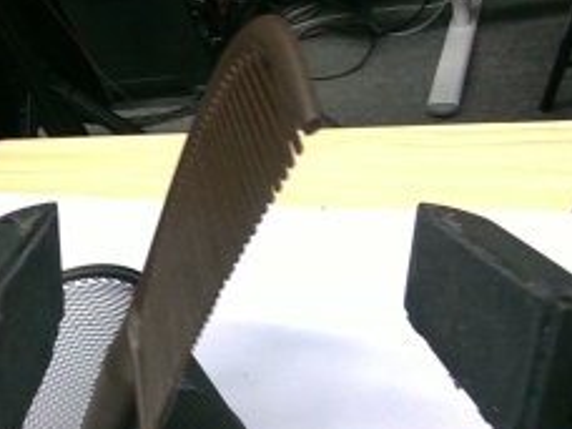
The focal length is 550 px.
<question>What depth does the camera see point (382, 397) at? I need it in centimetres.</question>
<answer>24.1 cm</answer>
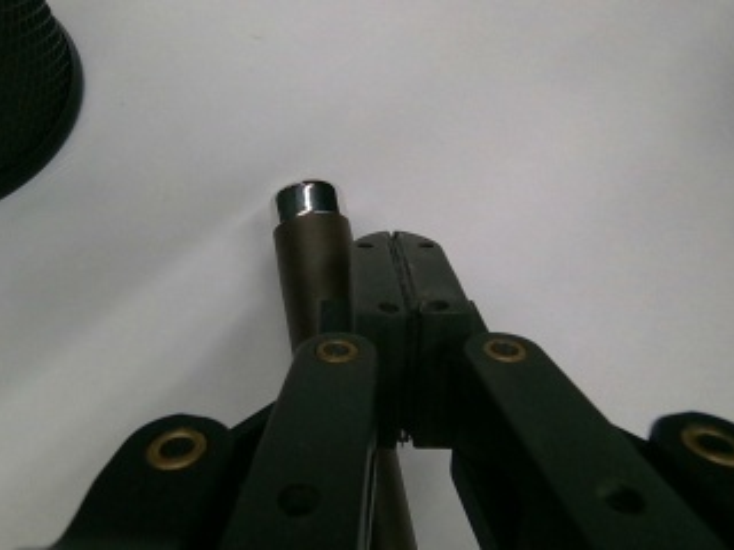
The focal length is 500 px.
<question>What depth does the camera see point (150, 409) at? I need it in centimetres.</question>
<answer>11.4 cm</answer>
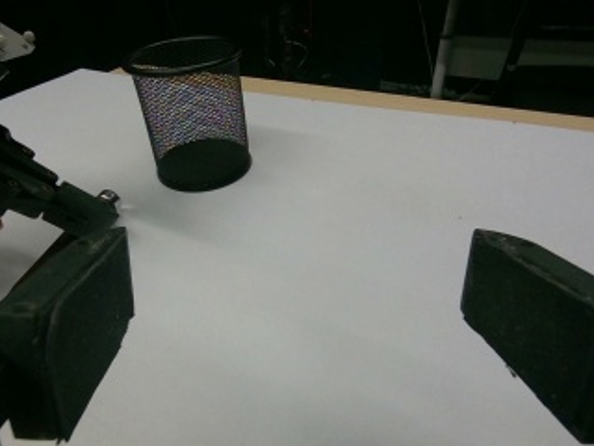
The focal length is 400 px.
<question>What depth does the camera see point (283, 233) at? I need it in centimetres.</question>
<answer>27.9 cm</answer>
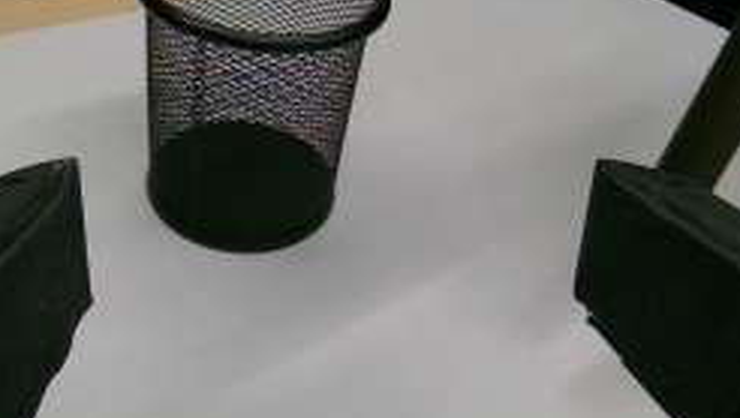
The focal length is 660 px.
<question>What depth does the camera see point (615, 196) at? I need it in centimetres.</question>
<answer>9.9 cm</answer>
